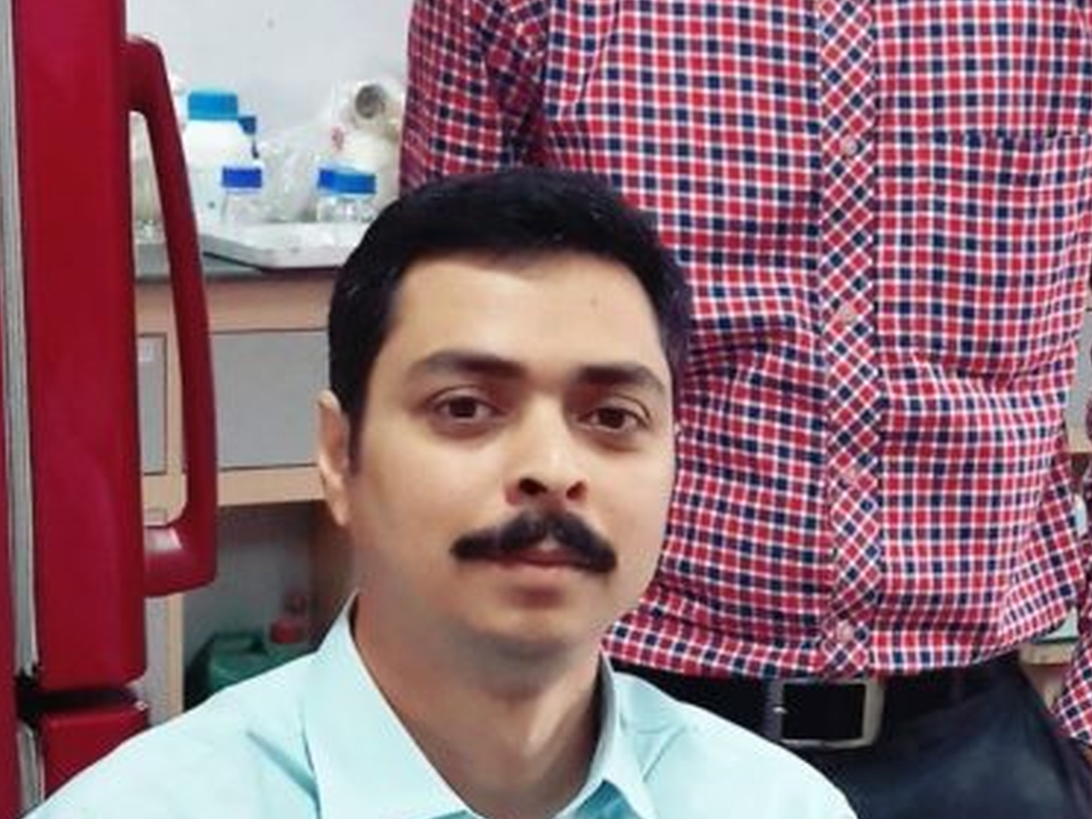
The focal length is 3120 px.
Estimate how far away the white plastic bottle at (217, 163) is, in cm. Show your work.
Edge pixels: (216, 89), (240, 218)
Physical span ≈ 18.0 cm
Span in pixels = √((240 - 216)² + (218 - 89)²) = 131 px
Depth = focal length · physical span / span in pixels = 3120 · 18.0 / 131 = 428.7 cm
